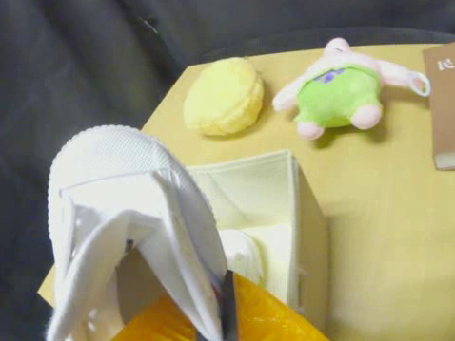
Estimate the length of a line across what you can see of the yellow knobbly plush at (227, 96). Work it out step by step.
Physical span ≈ 14.0 cm
Edge pixels: (187, 96), (262, 96)
Apparent span = 262 - 187 = 75 px
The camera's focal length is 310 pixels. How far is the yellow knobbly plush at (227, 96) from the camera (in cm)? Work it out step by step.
Distance = focal length × physical span / apparent span = 310 × 14.0 / 75 = 57.9 cm
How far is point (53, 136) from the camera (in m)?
0.765
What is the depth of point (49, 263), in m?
0.759
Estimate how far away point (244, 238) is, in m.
0.377
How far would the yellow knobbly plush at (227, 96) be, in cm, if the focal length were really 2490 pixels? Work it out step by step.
Distance = focal length × physical span / apparent span = 2490 × 14.0 / 75 = 464.8 cm
